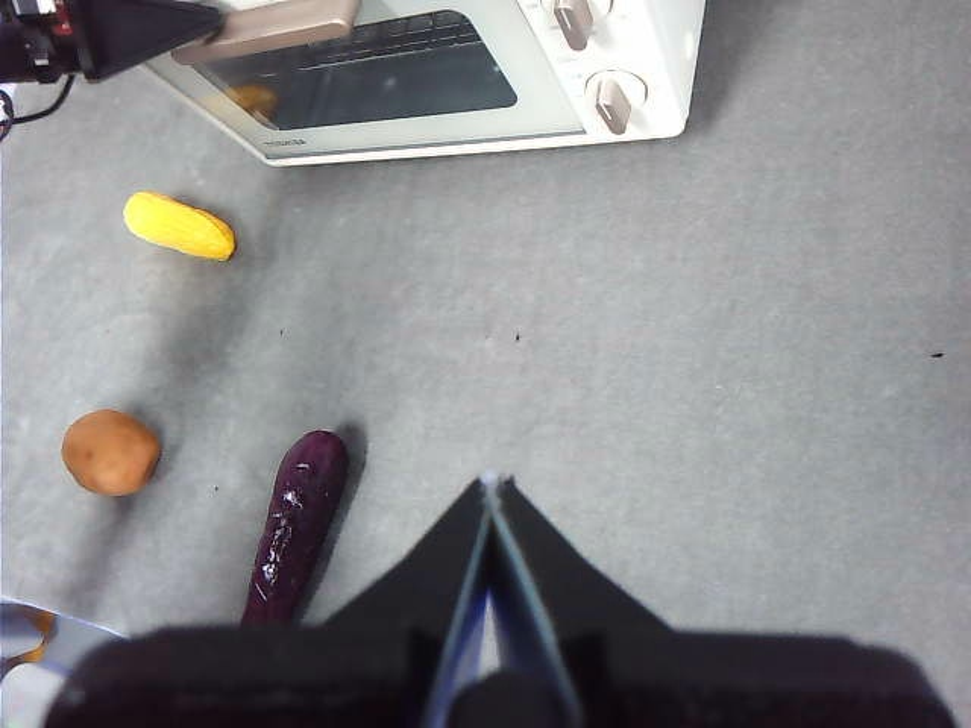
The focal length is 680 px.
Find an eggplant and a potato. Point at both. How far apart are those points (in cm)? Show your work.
Eggplant: at (292, 522), depth ≈ 46.5 cm
Potato: at (109, 452), depth ≈ 54.1 cm
Offset across the image ≈ 17.0 cm
Depth offset = 54.1 − 46.5 = 7.6 cm
Distance = √(offset across the image² + depth offset²) = √(17.0² + 7.6²) = 18.6 cm
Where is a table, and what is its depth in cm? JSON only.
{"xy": [729, 334], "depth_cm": 42.0}
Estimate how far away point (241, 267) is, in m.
0.611
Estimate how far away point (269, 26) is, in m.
0.389
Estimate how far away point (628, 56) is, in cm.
37.7
